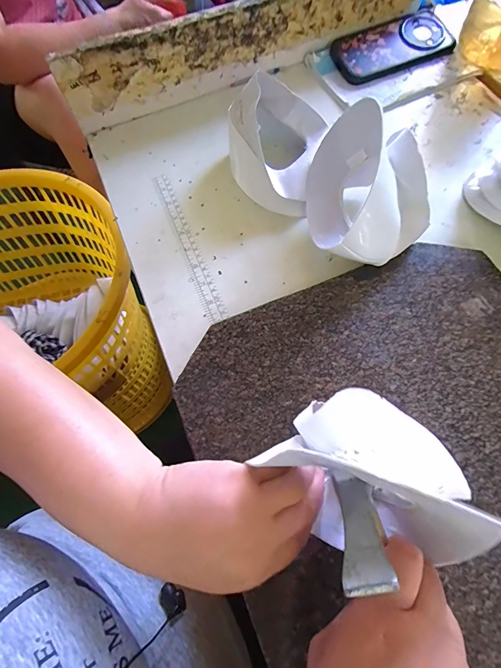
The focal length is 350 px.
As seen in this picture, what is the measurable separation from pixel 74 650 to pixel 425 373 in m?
0.31

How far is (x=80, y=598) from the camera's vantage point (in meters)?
0.21

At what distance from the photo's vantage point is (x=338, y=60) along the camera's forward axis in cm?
49.8

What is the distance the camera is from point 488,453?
0.28 m

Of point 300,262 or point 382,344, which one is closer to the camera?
point 382,344

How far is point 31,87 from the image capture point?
0.69m

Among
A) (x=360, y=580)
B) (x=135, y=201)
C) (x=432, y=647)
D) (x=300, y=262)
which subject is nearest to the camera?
(x=360, y=580)

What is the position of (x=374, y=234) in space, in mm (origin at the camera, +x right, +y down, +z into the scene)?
(115, -93, 324)

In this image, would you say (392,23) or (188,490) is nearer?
(188,490)

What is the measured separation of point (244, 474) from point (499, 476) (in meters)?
0.21

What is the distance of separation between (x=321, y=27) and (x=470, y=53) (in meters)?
0.22

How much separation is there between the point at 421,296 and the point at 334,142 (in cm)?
19.2

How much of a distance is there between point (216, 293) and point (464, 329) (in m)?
0.25

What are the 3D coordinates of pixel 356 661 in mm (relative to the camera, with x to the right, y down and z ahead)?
(51, 157, 167)

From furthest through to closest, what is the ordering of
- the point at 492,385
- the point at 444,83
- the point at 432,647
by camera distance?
the point at 444,83, the point at 492,385, the point at 432,647

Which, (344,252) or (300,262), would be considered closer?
(344,252)

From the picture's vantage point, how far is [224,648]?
28.8cm

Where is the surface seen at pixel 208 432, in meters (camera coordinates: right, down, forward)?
(-0.036, 0.086, 0.303)

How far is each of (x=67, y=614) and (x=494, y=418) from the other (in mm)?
334

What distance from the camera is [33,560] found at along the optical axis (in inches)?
8.17

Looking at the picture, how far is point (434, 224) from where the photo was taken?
39.8 cm

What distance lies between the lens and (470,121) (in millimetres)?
458

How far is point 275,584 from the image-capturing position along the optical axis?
0.26 meters
